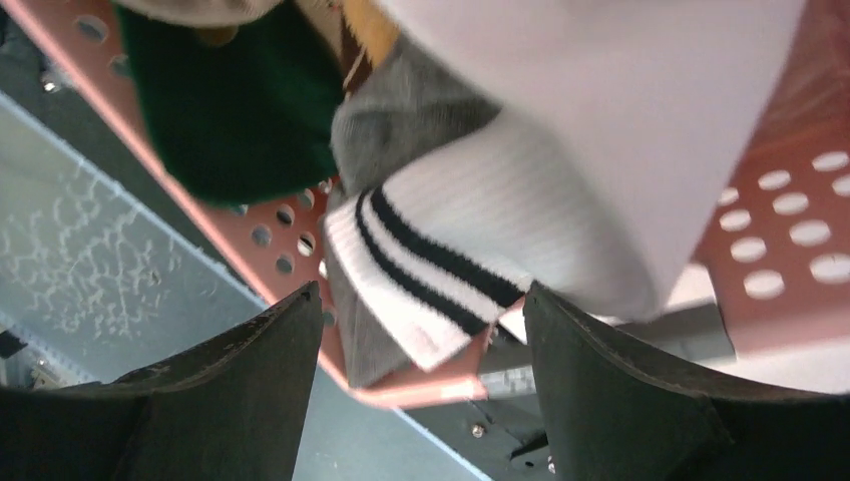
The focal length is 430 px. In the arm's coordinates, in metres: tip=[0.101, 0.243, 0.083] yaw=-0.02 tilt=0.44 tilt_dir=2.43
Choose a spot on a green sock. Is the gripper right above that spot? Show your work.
Green sock: at (240, 99)
Where the gripper would land: (427, 284)
Offset right in the image: about -0.082 m
Offset up in the image: about 0.050 m
Image right, in the arm's axes = (cos(yaw), sin(yaw)) = (cos(-0.02), sin(-0.02)) = (1.000, -0.020)
Image up, in the arm's axes = (-sin(yaw), cos(yaw)) = (0.020, 1.000)
Move = offset right * image right + offset up * image up = -0.082 * (1.000, -0.020) + 0.050 * (0.020, 1.000) = (-0.081, 0.052) m
New position = tip + move = (0.101, 0.243) + (-0.081, 0.052) = (0.020, 0.295) m
Length of the move = sqrt((-0.081)^2 + 0.052^2) = 0.096 m
Lined up (within 0.02 m)? 0.096 >= 0.02, so no
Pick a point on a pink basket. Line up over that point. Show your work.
Pink basket: at (795, 313)
Where the gripper would land: (427, 284)
Offset right in the image: about 0.097 m
Offset up in the image: about 0.027 m (as if seen from straight overhead; perspective puts the point's pixel below the landing spot)
Image right, in the arm's axes = (cos(yaw), sin(yaw)) = (cos(-0.02), sin(-0.02)) = (1.000, -0.020)
Image up, in the arm's axes = (-sin(yaw), cos(yaw)) = (0.020, 1.000)
Move = offset right * image right + offset up * image up = 0.097 * (1.000, -0.020) + 0.027 * (0.020, 1.000) = (0.098, 0.025) m
New position = tip + move = (0.101, 0.243) + (0.098, 0.025) = (0.199, 0.268) m
Length of the move = sqrt(0.098^2 + 0.025^2) = 0.101 m
Lined up already (within 0.02 m)? 0.101 >= 0.02, so no
